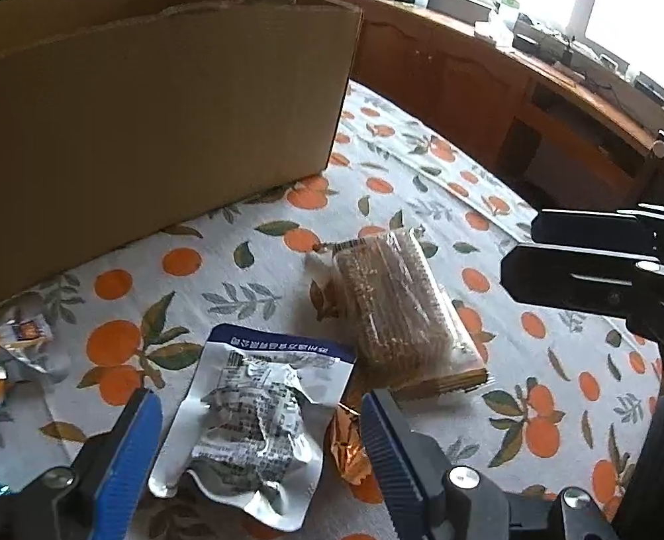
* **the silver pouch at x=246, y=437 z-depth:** 13.1 cm.
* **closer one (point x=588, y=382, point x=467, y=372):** Point x=467, y=372.
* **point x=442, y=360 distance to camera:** 16.7 cm.
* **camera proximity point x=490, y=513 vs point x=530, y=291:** Point x=490, y=513.
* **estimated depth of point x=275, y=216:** 24.4 cm.
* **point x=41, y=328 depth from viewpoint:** 14.6 cm.
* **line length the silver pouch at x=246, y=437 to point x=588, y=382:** 21.2 cm.
